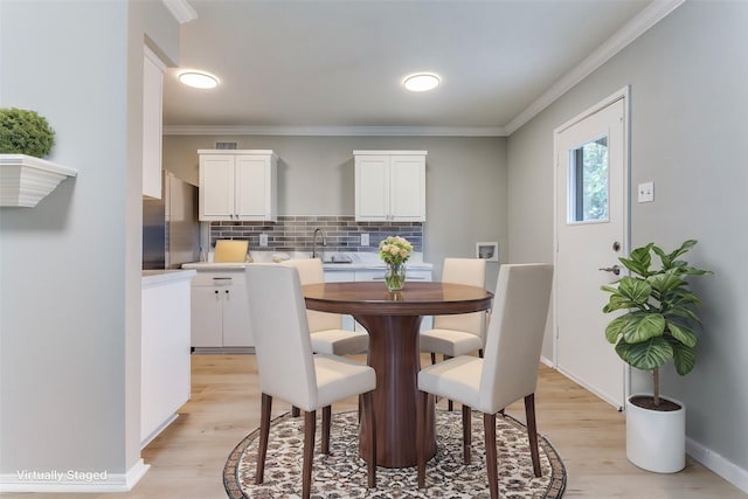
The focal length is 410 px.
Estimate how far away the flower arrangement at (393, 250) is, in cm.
221.7
